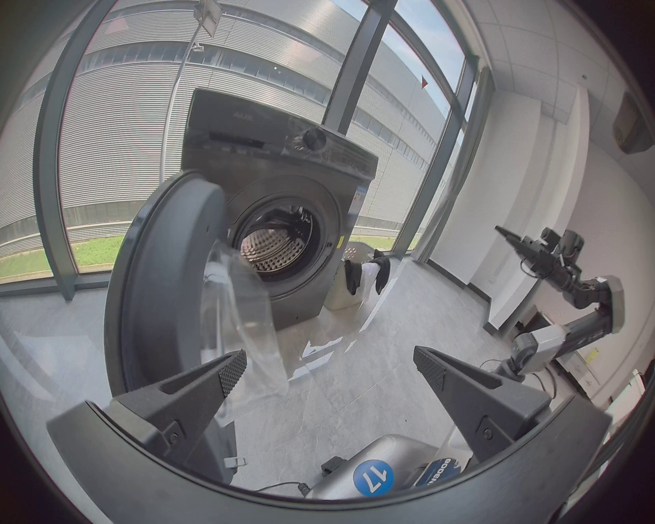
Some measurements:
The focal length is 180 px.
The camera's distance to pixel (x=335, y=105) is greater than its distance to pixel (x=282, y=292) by 13.1 centimeters.
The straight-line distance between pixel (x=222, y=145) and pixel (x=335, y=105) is 88.8 centimeters.
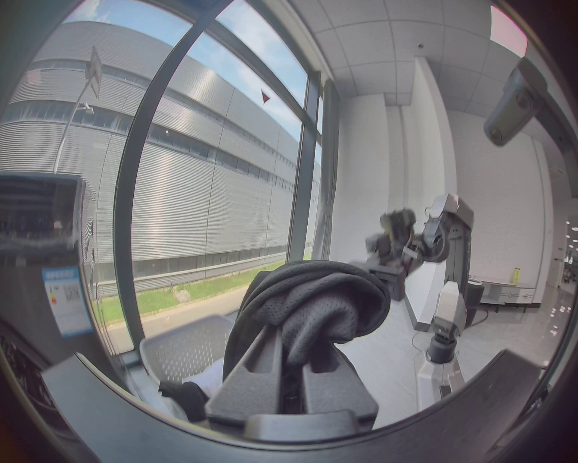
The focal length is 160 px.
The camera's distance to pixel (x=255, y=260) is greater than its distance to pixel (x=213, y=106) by 56.8 centimeters.
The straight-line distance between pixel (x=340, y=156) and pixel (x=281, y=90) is 122.4 centimeters.
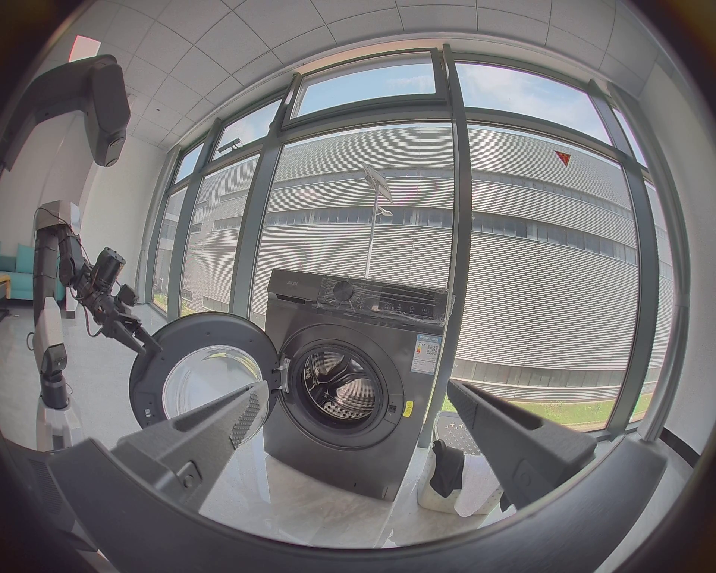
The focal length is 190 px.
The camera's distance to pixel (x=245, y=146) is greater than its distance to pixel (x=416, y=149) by 52.9 centimeters.
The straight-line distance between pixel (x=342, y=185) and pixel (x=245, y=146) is 142.4 centimeters.
